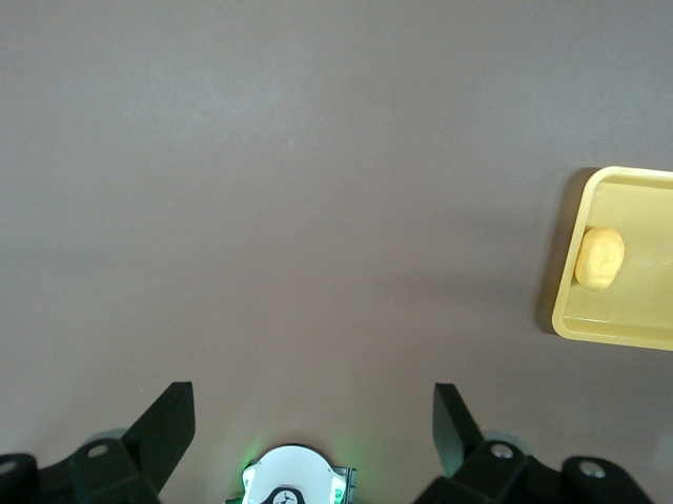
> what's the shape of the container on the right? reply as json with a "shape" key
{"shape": "rounded rectangle"}
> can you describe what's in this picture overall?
a plain greyish surface takes up most of the view, with a shallow yellow tray at the right edge holding a rounded yellowish object. along the bottom are two black gripper fingers, with a white rounded device between them that has greenish lights.
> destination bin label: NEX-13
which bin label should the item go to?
NEX-13
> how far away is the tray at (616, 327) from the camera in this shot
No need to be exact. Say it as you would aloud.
six hundred seventeen millimetres
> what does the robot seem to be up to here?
probably picking or placing an item
